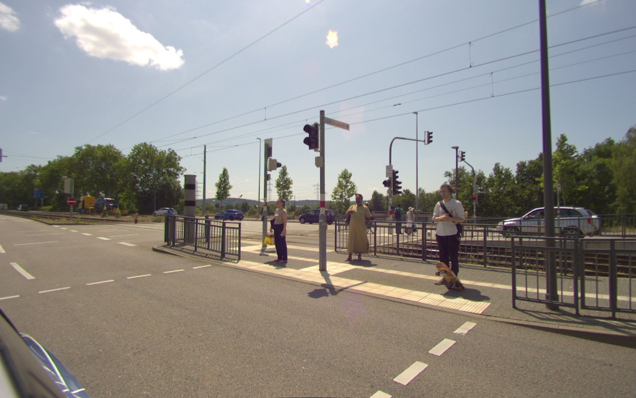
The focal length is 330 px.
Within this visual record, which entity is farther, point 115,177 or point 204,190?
point 115,177

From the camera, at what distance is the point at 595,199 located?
157ft

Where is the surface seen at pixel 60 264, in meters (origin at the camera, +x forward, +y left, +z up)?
(7.92, 6.06, -1.55)

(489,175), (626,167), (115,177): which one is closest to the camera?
(626,167)

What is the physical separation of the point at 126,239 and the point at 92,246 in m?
2.70

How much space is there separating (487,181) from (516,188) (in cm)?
451

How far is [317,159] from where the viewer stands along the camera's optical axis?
7305 mm

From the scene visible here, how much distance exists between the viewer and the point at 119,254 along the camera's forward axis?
31.0ft

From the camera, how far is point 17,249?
430 inches

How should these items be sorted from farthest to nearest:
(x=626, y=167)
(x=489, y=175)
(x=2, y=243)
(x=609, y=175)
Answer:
1. (x=489, y=175)
2. (x=609, y=175)
3. (x=626, y=167)
4. (x=2, y=243)

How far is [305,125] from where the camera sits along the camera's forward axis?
23.7 ft

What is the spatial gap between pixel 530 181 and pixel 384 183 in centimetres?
4623

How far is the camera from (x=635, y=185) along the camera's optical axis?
42754 mm

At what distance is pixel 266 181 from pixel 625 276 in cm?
943

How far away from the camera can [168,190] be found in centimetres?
6399

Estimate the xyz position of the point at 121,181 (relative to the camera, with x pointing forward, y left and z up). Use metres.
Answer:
(66.63, 38.72, 3.25)

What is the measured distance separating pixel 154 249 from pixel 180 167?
211 feet

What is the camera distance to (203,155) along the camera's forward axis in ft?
192

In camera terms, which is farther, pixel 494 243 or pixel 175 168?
pixel 175 168

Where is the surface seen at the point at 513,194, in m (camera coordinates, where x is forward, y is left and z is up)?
(52.92, -32.14, 0.56)

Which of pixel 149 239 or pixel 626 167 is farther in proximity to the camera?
pixel 626 167

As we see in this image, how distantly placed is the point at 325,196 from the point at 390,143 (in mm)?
12362

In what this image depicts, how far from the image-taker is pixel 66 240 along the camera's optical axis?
13880mm
